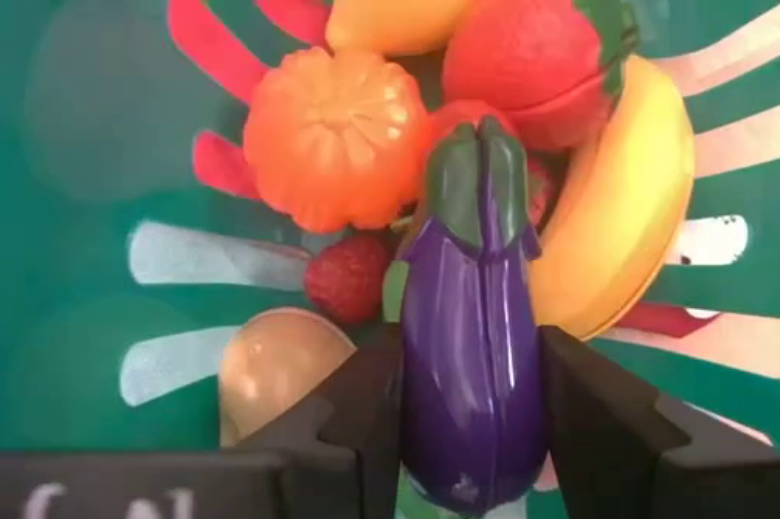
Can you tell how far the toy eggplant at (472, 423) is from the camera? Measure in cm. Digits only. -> 9
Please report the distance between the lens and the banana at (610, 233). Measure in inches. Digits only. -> 5
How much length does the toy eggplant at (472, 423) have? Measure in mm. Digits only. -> 77
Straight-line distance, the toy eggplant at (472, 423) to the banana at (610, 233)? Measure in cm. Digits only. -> 7
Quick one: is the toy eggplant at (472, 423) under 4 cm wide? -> yes
